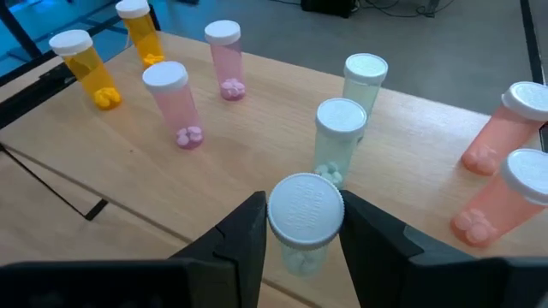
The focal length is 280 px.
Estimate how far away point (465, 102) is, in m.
1.722
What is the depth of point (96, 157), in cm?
20.8
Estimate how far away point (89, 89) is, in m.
0.231
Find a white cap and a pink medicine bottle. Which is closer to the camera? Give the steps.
White cap: at (305, 210), depth ≈ 9.3 cm
Pink medicine bottle: at (223, 33), depth ≈ 20.2 cm
Compare the depths: 9.3 < 20.2
Answer: white cap
